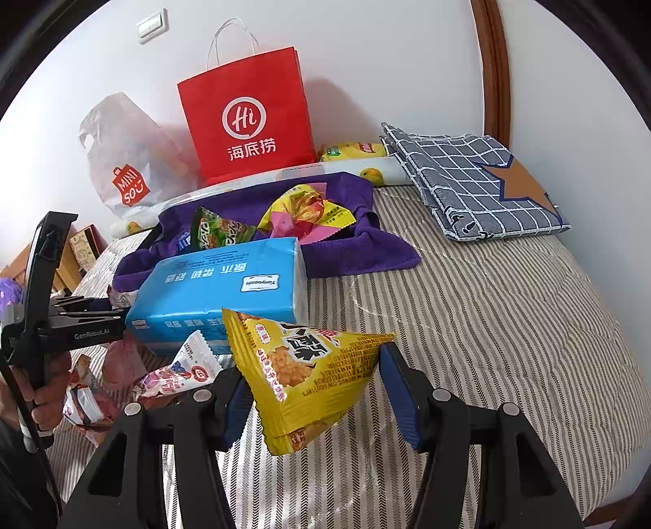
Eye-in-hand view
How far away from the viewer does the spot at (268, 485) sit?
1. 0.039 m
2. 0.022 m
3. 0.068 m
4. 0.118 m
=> 4
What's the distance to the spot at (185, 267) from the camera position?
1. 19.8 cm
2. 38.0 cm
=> 1
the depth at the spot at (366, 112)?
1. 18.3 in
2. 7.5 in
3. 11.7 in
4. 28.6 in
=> 1
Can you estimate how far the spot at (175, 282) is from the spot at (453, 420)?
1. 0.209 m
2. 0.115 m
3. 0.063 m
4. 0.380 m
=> 1
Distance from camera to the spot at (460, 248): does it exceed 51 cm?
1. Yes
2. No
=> 2
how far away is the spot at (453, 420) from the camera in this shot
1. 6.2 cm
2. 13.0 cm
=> 1
